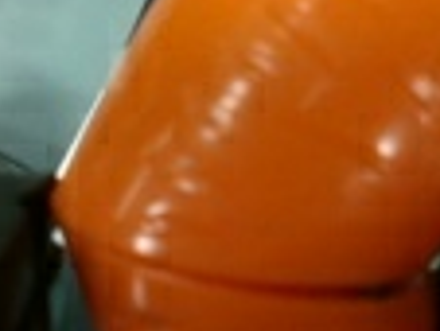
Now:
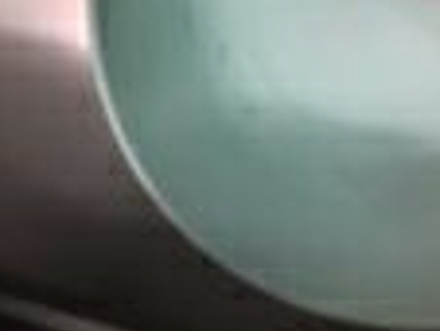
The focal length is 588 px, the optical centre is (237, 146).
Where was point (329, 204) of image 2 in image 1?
out of view
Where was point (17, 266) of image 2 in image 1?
out of view
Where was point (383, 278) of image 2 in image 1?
out of view
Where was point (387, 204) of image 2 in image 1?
out of view
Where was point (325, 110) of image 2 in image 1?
out of view
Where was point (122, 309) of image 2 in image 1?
out of view
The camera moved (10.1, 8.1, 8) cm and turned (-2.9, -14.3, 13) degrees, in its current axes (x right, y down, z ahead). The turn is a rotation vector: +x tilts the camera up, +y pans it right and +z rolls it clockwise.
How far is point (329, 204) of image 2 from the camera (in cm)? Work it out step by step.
Same point in image 1: out of view, so can't triangulate
Estimated depth ~ 15.4 cm
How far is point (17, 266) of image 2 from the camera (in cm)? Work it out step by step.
Same point in image 1: out of view, so can't triangulate
Estimated depth ~ 20.3 cm
